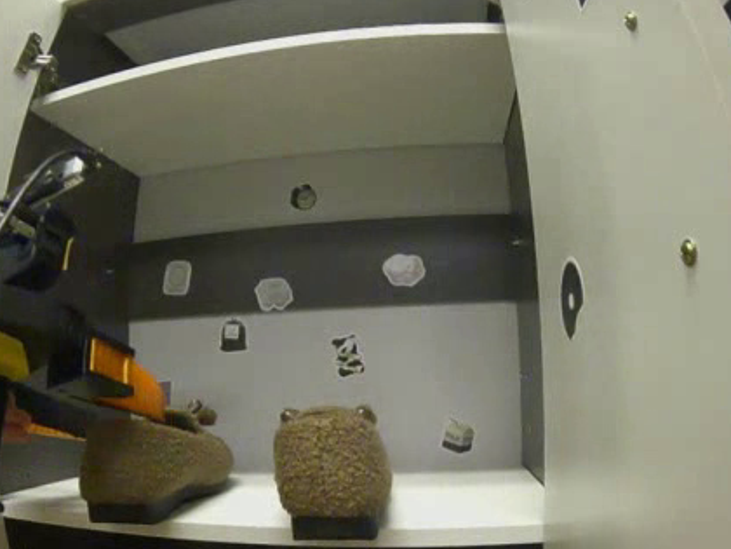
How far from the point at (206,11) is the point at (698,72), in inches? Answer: 24.9 in
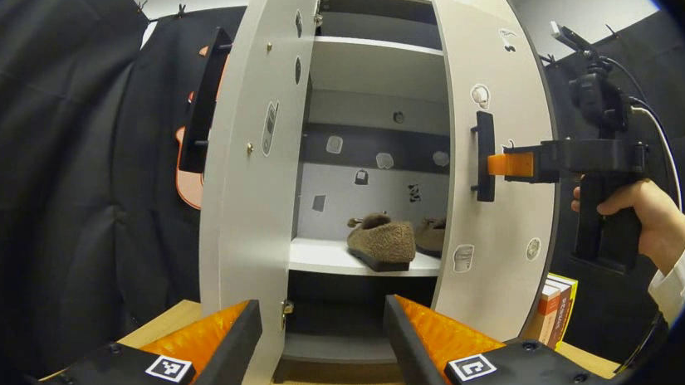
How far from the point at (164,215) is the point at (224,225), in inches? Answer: 33.9 in
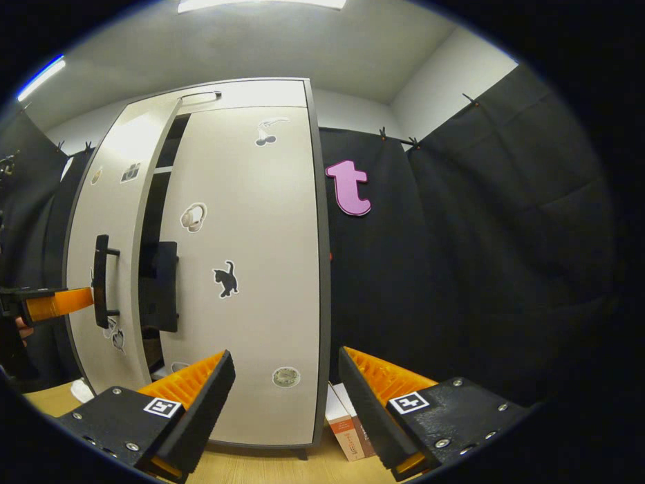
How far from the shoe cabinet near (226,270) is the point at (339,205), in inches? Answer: 27.7 in
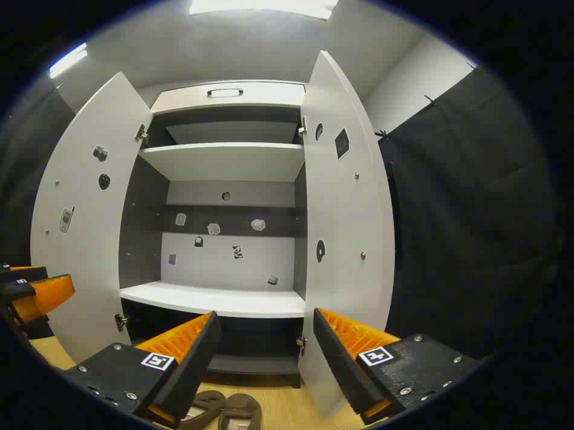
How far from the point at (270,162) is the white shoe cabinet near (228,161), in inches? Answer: 5.0 in
